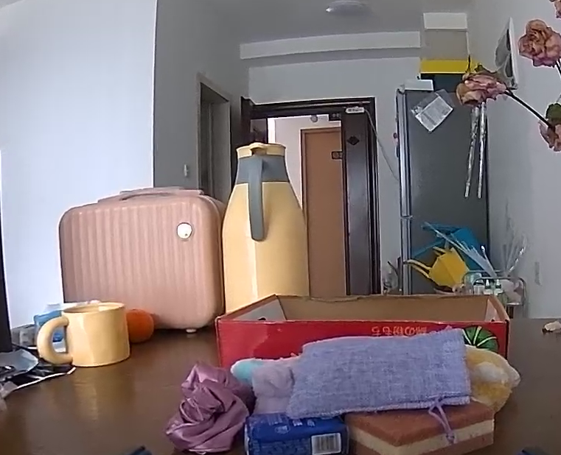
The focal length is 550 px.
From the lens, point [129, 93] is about 3.17 meters away.
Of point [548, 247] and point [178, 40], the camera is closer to point [548, 247].
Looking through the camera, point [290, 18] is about 4.34 meters away.
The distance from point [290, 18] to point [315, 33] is 0.41 meters.
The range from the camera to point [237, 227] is 0.85 meters.
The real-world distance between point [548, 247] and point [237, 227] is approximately 1.50 meters.
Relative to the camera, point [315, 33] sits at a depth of 4.68 meters.
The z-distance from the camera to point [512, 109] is 2.43 meters.
